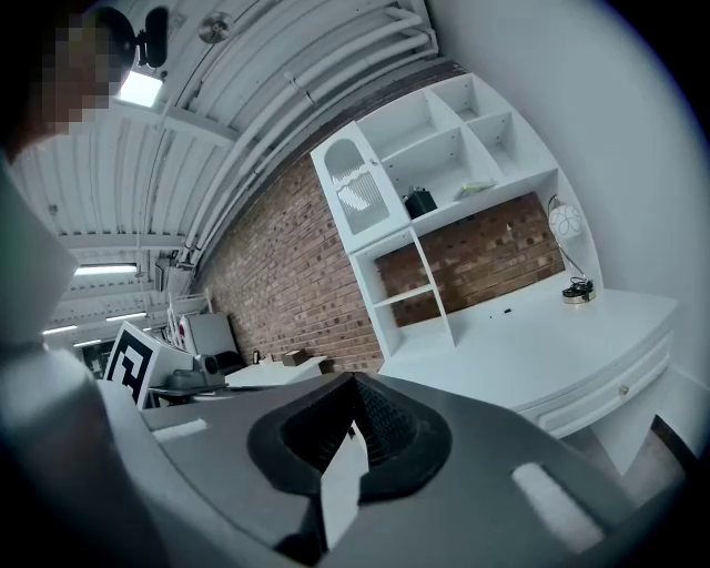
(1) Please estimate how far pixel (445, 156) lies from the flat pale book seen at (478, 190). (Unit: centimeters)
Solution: 36.6 centimetres.
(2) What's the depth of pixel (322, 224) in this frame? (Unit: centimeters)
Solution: 117.5 centimetres.
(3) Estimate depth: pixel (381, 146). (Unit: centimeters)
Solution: 82.0 centimetres.
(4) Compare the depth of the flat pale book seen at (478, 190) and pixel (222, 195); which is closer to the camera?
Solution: The flat pale book seen at (478, 190).
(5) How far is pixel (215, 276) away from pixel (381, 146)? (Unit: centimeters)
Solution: 274.5 centimetres.
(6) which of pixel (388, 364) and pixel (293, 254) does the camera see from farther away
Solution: Pixel (293, 254).
